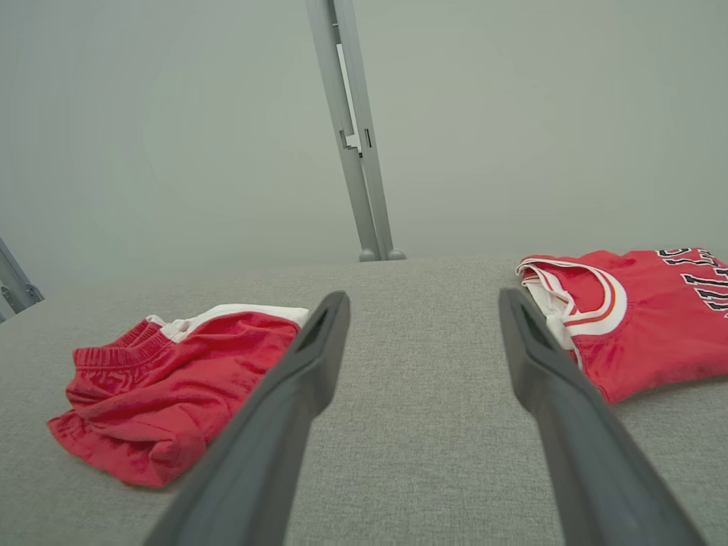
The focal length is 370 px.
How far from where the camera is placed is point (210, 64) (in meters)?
0.749

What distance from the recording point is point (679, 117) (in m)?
0.588

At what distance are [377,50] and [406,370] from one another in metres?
0.588

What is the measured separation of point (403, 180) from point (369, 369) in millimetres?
521

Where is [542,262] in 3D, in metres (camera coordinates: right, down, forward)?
(0.190, -0.011, 0.378)

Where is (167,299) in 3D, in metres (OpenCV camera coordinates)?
(-0.259, 0.036, 0.530)

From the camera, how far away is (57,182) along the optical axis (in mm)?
963

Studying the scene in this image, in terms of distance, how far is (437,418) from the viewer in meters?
0.268

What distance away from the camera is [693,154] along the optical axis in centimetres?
61.0

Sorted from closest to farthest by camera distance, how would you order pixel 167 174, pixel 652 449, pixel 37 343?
pixel 652 449 < pixel 37 343 < pixel 167 174

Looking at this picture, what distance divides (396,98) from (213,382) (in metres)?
0.591

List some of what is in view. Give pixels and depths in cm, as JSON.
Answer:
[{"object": "grey post", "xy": [354, 129], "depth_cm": 74.4}]

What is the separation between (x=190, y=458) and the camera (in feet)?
0.861

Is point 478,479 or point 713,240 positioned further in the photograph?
point 713,240

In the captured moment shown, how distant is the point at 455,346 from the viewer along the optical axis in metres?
0.327

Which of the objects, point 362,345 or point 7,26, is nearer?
point 362,345

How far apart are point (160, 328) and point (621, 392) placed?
39.5 cm

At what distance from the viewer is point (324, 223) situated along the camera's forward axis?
864mm
